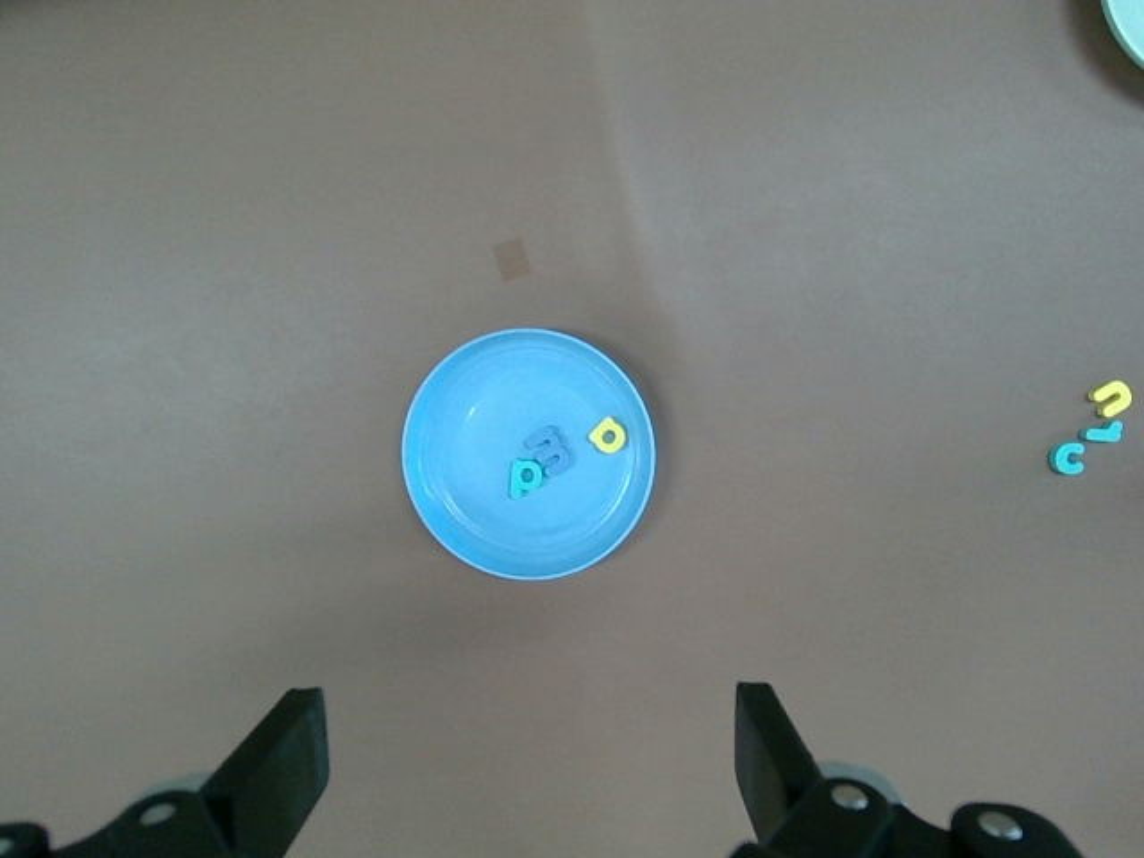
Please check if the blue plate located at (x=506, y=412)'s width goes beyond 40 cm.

nope

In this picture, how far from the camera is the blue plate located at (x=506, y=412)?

Depth: 0.556 m.

